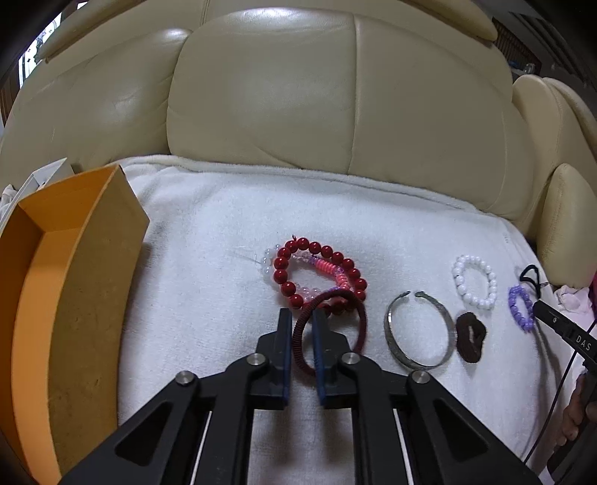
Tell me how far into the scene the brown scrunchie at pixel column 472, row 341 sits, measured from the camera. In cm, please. 13.8 cm.
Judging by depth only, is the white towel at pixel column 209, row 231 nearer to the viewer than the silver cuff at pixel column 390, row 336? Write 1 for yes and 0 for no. 0
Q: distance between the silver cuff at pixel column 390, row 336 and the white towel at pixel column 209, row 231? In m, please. 0.156 m.
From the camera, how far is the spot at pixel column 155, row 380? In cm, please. 10.2 cm.
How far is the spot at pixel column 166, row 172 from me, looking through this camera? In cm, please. 22.3 cm.
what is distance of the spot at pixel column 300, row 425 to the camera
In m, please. 0.100 m.
